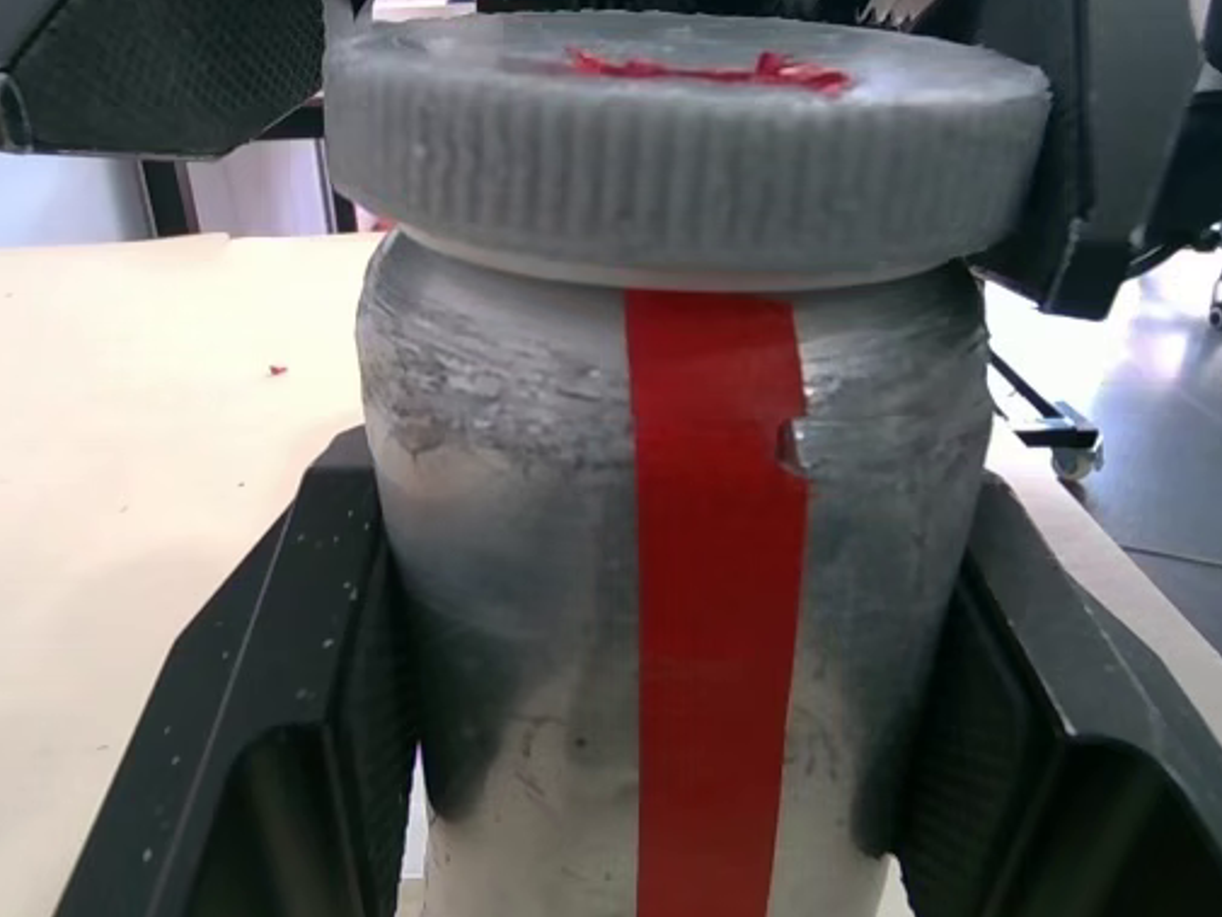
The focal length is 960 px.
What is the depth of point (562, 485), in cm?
5.8
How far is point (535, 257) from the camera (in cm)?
5.6
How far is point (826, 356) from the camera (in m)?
0.058
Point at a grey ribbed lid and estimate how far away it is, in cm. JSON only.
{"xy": [468, 129], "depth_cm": 5.5}
